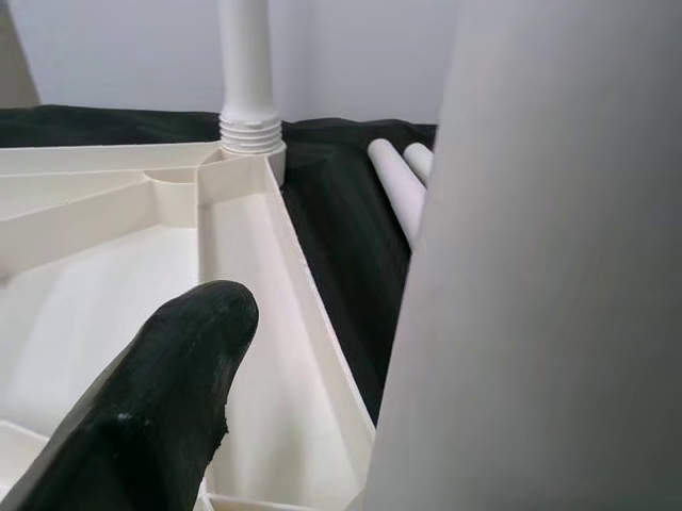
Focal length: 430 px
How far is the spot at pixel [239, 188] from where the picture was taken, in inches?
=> It's roughly 14.6 inches from the lens.
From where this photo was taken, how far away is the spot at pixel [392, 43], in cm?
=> Depth: 47.6 centimeters.
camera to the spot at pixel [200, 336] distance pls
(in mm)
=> Its depth is about 73 millimeters.
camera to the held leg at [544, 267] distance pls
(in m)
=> I'd estimate 0.057 meters.
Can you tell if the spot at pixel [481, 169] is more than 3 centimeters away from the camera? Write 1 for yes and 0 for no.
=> 1
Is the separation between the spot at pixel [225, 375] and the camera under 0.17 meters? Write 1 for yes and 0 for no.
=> 1
